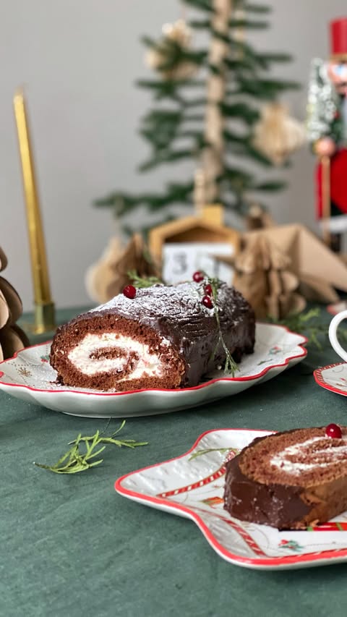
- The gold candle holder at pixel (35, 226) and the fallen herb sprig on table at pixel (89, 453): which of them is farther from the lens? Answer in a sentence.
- The gold candle holder is further away.
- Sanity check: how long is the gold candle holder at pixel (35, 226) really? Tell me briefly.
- 22.2cm or so.
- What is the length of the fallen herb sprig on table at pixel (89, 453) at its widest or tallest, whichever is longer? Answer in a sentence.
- I make the fallen herb sprig on table at pixel (89, 453) about 6.9cm.
